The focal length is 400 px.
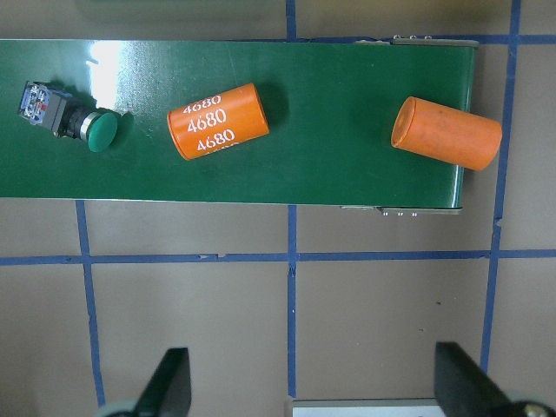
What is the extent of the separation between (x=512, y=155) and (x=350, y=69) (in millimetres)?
223

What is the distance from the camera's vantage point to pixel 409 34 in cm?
43.0

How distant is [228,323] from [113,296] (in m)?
0.142

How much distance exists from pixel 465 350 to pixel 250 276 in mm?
281

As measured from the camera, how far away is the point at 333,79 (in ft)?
1.228

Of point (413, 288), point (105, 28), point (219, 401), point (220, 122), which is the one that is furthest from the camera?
point (219, 401)

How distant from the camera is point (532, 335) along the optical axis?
0.495 metres

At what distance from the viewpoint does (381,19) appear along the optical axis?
0.428 m

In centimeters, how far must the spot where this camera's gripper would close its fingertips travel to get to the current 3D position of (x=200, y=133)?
24.8

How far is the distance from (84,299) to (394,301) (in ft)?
1.233

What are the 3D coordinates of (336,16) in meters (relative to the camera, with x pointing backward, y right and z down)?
(-0.427, 0.060, -0.204)

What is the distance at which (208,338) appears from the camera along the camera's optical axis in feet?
1.636

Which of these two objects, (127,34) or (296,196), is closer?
(296,196)

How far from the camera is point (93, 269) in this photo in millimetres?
483

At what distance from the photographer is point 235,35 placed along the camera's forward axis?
433mm

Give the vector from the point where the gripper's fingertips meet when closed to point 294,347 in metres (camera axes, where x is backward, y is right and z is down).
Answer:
(-0.340, 0.007, 0.114)

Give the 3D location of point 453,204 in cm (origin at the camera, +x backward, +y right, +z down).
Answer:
(-39.3, 16.8, -0.4)

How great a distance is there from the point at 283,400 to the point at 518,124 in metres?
0.431

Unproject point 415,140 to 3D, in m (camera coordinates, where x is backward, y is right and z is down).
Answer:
(-0.355, 0.119, -0.060)

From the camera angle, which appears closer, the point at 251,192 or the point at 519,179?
the point at 251,192

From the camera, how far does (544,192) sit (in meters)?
0.461

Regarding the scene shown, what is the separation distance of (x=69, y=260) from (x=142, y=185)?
169 mm

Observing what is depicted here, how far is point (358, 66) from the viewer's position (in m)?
0.372

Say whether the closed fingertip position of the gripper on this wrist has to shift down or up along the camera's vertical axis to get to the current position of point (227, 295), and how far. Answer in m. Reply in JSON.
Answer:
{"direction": "down", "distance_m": 0.048}

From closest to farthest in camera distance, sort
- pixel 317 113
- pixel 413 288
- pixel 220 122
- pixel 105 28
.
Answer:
pixel 220 122
pixel 317 113
pixel 105 28
pixel 413 288

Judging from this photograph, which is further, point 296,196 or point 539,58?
point 539,58

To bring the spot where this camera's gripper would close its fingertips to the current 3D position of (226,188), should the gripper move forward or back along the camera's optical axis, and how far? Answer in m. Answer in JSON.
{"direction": "forward", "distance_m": 0.232}
